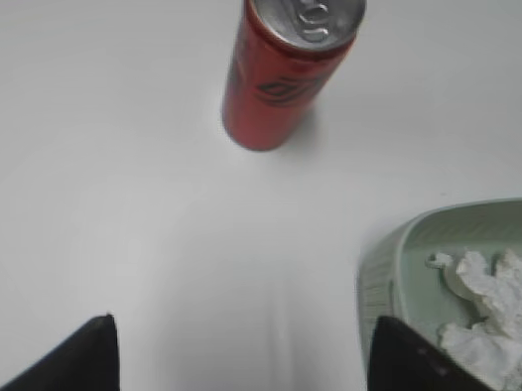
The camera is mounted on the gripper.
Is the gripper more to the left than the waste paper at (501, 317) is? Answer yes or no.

Yes

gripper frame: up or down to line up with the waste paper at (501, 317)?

down

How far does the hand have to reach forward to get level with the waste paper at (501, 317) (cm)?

21.2

